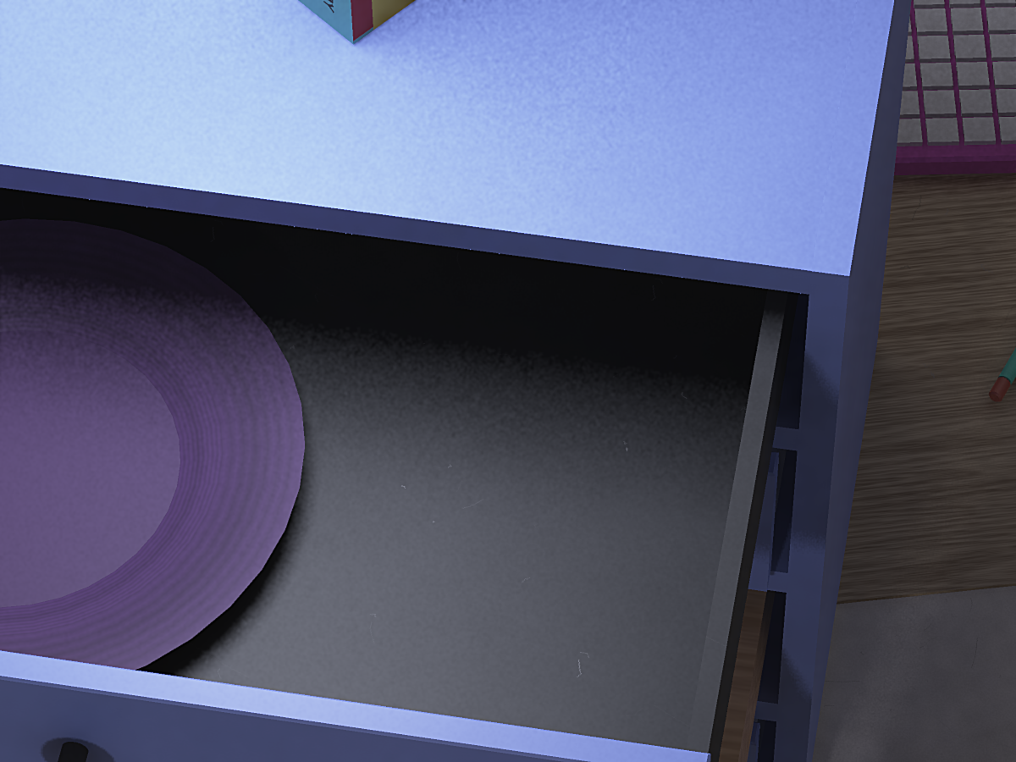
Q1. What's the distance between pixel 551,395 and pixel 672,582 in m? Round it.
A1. ~0.1 meters

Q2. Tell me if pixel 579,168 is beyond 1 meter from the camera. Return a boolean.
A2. true

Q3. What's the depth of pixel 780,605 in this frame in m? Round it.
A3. ~1.9 meters

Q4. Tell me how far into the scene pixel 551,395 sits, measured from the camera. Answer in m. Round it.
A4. ~1.7 meters

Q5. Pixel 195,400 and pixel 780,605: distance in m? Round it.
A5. ~0.3 meters

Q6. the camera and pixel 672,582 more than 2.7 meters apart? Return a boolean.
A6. false

